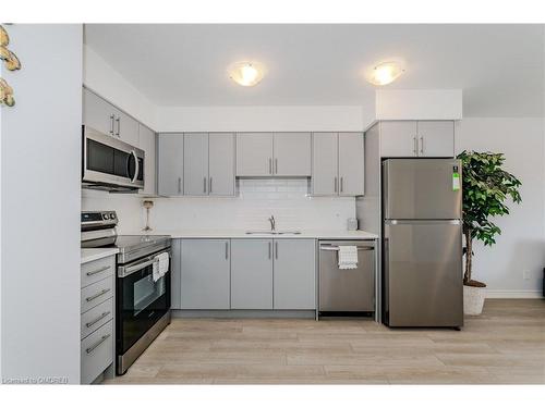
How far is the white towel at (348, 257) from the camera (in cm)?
325.8
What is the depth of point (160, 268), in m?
2.842
